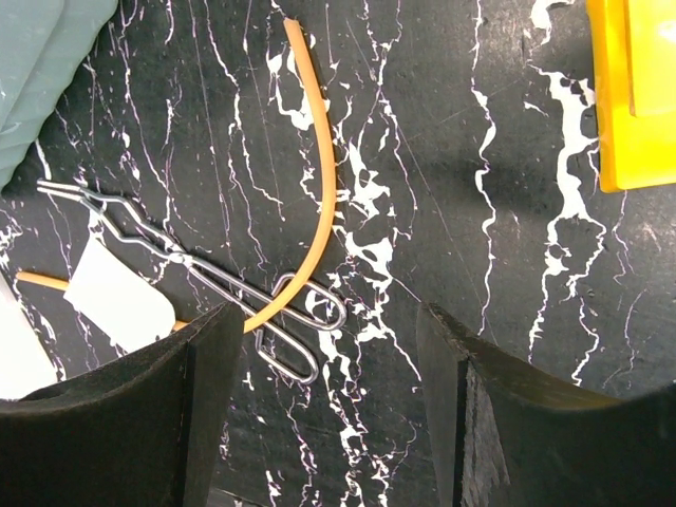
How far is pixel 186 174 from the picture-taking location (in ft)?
0.948

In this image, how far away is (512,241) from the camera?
8.54 inches

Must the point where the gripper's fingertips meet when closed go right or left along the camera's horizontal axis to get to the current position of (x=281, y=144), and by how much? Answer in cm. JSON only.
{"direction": "left", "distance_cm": 2.7}

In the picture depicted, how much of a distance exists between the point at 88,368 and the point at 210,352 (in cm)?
37.4

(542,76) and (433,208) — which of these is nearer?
(542,76)

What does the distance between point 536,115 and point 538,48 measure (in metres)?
0.027

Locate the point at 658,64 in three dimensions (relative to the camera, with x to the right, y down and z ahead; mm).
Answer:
(71, -42, 99)

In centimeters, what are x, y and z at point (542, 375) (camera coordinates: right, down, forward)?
(3.8, 2.3, 8.3)

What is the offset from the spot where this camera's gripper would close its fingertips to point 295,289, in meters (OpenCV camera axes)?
(-0.021, 0.002, 0.122)

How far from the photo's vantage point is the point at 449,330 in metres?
0.113

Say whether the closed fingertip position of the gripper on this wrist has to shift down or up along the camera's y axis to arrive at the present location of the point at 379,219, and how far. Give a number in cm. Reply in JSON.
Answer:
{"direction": "up", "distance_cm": 3.7}

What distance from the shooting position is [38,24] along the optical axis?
0.230m

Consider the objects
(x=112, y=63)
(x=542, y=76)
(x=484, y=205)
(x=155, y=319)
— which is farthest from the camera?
(x=155, y=319)

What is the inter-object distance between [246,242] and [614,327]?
20.7cm

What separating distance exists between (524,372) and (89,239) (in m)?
0.352

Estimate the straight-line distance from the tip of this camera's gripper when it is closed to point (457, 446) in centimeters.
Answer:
6.5

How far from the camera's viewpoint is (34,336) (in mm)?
442

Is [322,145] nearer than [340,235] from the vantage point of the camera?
Yes

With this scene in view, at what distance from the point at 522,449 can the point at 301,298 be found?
22.9 centimetres

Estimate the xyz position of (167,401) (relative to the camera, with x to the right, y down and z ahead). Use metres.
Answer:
(-0.033, 0.029, 0.089)

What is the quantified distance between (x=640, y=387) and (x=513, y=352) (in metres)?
0.060

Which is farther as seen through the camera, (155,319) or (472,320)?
(155,319)

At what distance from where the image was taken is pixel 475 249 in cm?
22.6

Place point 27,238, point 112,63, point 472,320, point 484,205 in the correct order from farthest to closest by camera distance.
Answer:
point 27,238, point 112,63, point 472,320, point 484,205

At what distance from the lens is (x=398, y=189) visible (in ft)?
0.763

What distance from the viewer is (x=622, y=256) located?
19.8cm

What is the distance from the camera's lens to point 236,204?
0.280 metres
